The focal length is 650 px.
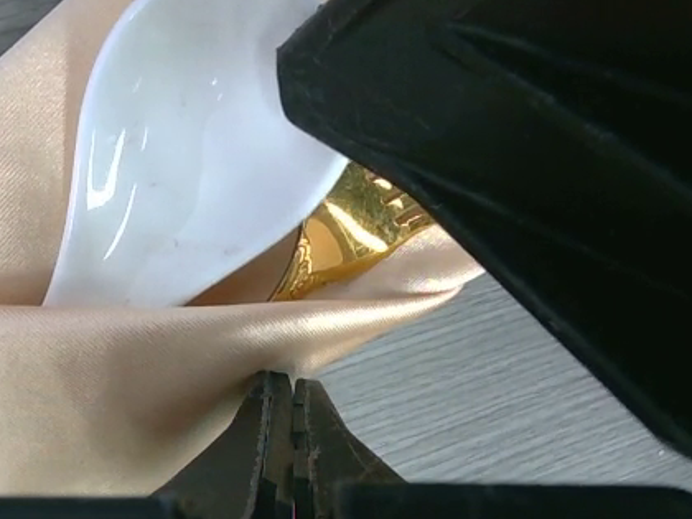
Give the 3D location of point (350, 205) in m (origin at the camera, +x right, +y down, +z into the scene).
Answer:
(0.001, -0.011, 0.133)

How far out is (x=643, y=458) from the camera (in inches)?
8.52

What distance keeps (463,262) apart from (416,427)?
2.35 inches

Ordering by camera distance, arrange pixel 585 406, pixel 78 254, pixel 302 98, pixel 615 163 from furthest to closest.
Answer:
1. pixel 585 406
2. pixel 78 254
3. pixel 302 98
4. pixel 615 163

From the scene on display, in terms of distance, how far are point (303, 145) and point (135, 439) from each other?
0.07 metres

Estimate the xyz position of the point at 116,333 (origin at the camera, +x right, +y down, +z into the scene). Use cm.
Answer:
(-4.3, 1.4, 11.8)

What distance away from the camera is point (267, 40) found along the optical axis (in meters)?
0.11

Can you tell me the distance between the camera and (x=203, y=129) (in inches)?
4.65

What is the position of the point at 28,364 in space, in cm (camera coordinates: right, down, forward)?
(-5.9, 1.9, 11.5)

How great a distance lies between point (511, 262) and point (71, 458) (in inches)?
3.68

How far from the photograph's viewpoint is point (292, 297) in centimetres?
13.2

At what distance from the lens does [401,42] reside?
81 mm

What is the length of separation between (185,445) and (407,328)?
6.5 centimetres

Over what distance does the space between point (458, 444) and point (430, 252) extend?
2.94 inches

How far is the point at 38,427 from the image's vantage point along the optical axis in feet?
0.39

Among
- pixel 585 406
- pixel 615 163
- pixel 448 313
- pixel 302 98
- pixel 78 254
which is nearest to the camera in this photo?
pixel 615 163

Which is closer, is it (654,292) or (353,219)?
(654,292)

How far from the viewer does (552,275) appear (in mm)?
78

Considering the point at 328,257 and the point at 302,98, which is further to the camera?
the point at 328,257

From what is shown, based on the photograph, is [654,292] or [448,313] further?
[448,313]

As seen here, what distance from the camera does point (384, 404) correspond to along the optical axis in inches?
6.77

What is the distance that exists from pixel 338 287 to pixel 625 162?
0.08 m

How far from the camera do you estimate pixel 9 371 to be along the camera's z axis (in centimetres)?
11.4
